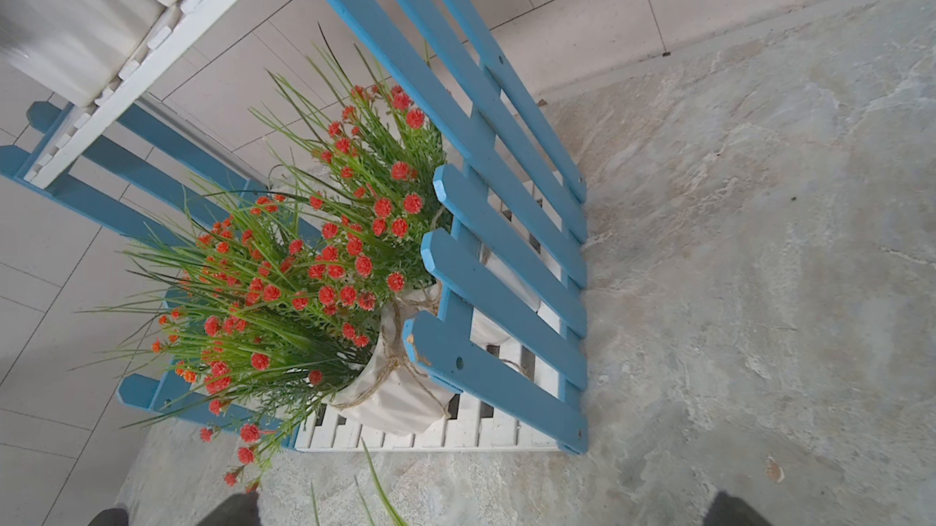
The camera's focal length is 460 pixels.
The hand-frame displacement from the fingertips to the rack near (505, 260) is 1.1 centimeters to the right, 3.7 centimeters down and 17.5 centimeters forward.
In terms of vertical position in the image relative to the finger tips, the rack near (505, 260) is further up.
